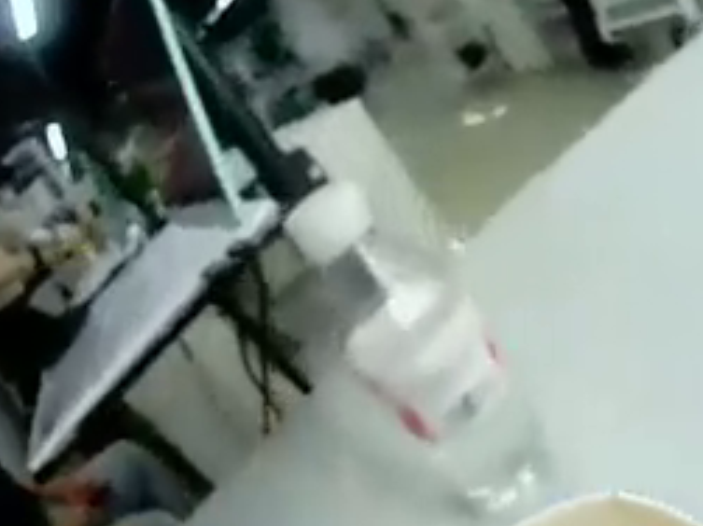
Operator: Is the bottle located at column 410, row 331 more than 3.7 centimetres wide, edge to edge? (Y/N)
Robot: Y.
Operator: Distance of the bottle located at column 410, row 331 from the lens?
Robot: Approximately 232 millimetres.
